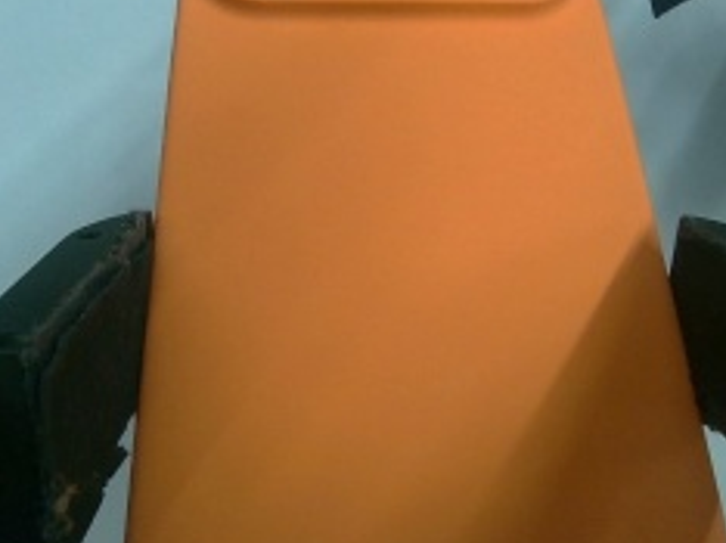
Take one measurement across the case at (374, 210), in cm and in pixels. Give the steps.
True size ≈ 6.3 cm
Edges: (159, 210), (649, 210)
Apparent size = 649 - 159 = 490 px
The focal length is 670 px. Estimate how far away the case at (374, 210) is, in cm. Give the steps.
Distance from the camera = focal length × true size / apparent size = 670 × 6.3 / 490 = 8.6 cm
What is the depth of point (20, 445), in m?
0.063
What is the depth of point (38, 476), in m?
0.063
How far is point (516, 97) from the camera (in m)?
0.092
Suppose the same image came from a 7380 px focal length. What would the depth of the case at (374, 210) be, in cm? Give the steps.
Distance from the camera = focal length × true size / apparent size = 7380 × 6.3 / 490 = 94.9 cm
